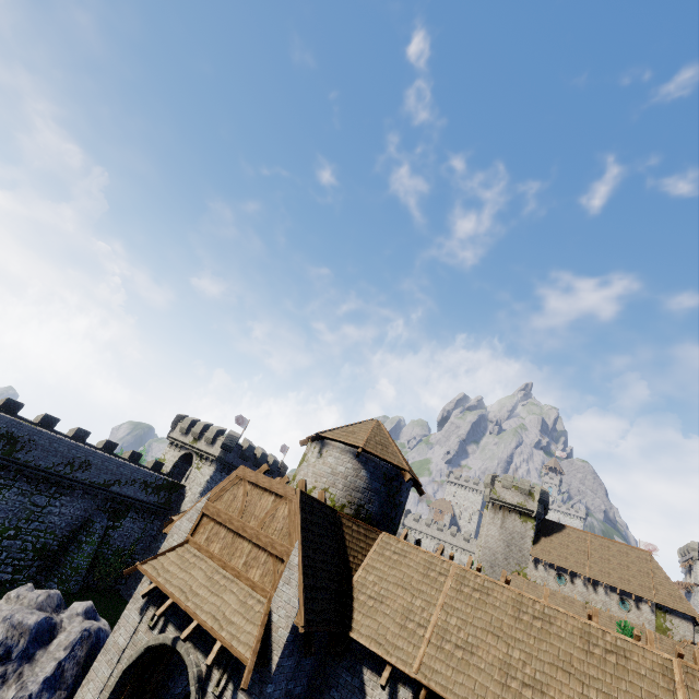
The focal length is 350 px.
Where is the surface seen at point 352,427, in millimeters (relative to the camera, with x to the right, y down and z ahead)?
(139, 3970, 17766)

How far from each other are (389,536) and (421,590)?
2.39m

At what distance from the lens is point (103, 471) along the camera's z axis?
31.1 meters

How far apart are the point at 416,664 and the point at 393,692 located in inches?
41.8

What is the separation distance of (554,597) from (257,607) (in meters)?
44.2

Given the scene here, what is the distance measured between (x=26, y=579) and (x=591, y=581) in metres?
55.3

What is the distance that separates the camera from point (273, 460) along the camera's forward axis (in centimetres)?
4372

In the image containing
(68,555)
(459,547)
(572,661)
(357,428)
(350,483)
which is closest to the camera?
(572,661)

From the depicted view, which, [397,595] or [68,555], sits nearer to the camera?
[397,595]

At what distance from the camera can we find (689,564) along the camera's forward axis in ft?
244

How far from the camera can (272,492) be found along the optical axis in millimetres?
12469

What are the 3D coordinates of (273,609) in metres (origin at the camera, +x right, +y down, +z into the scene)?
(-2.19, 7.51, 10.08)

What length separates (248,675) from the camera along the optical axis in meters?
8.59

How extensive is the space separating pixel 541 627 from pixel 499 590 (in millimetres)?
1413

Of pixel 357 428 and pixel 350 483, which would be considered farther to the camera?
pixel 357 428

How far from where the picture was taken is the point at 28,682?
1071cm

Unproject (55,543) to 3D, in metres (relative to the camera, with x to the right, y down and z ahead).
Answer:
(-24.50, 16.14, 29.09)

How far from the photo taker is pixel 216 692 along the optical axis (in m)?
9.42

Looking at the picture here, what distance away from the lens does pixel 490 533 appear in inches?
1858

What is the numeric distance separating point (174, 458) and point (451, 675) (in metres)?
39.6

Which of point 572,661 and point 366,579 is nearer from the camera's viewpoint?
point 572,661

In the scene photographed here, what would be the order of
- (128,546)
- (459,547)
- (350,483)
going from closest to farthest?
(350,483)
(128,546)
(459,547)

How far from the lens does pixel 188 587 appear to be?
36.3 feet
